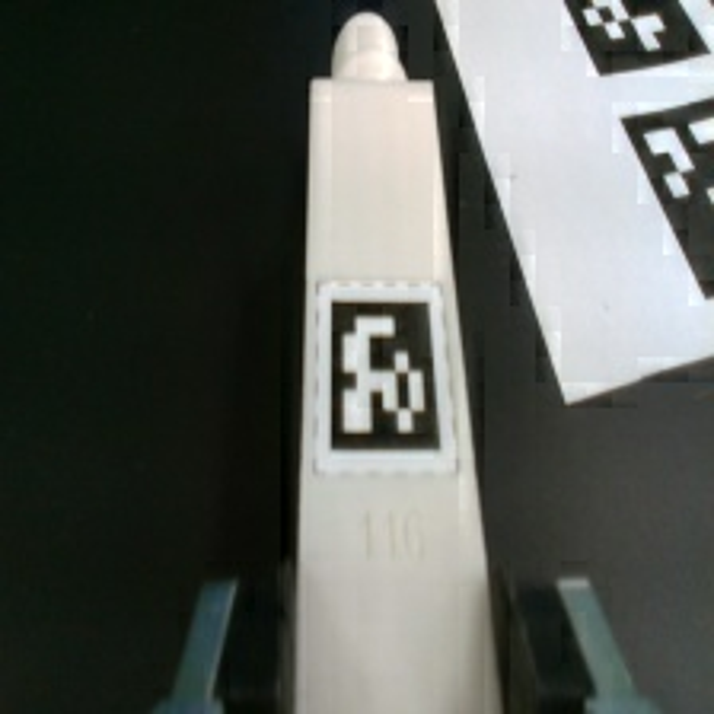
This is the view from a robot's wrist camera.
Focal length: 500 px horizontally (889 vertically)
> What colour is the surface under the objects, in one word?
Black
> What distance separates the point at <549, 234> from the camera in centimetres? Number only.
15.4
> When you look at this picture and think about how far things are from the camera, which would you say is nearer, the point at <693, 584> or the point seen at <607, 176>?
point at <693, 584>
> Depth of the point at <680, 269> from the viewer in centimetres? Number only.
15.1
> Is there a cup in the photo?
No, there isn't.
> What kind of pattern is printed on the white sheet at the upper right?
It has black squares with blocky white patterns inside them.
